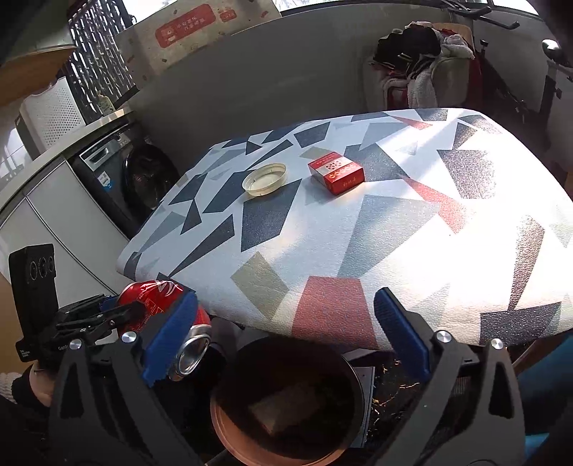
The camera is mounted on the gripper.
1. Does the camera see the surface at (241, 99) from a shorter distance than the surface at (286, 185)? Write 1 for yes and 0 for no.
0
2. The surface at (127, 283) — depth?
713 mm from the camera.
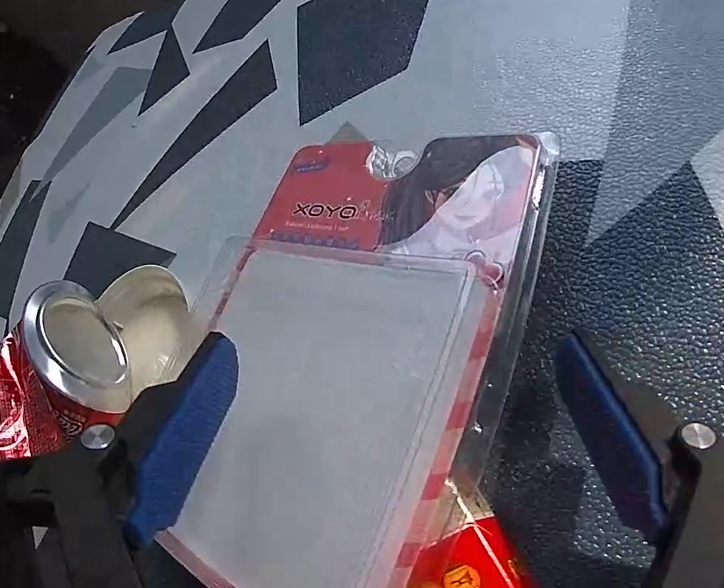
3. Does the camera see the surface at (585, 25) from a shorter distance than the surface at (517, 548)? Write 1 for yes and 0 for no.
0
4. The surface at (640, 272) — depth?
123 mm from the camera.
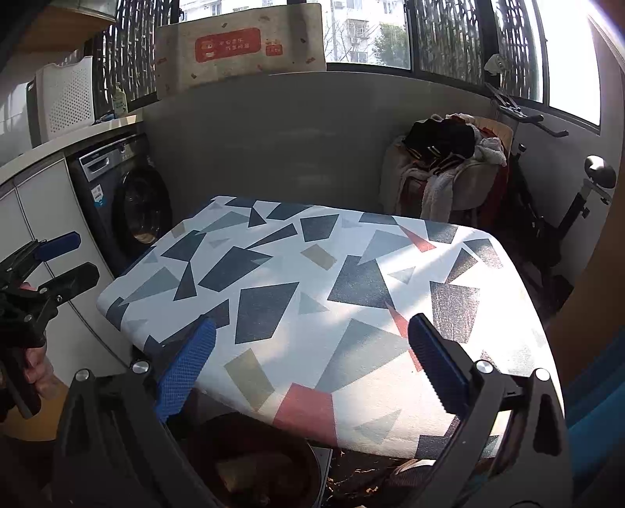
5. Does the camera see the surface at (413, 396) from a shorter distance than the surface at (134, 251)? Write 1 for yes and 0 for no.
1
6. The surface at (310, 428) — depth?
235 mm from the camera.
